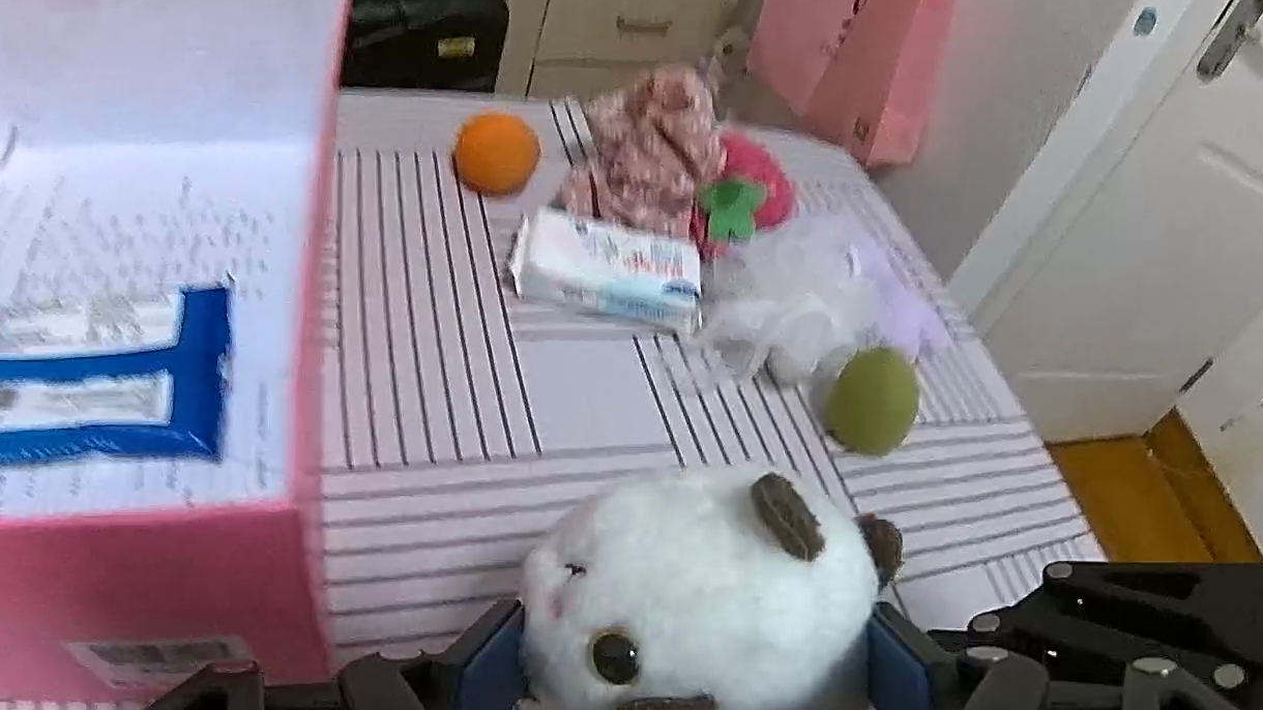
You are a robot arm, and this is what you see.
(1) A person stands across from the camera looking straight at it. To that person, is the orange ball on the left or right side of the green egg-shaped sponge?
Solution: Right.
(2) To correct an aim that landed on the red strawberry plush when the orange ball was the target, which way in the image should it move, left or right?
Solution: Left.
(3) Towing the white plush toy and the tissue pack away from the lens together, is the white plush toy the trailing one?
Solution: Yes.
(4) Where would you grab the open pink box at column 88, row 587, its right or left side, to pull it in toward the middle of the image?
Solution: Right.
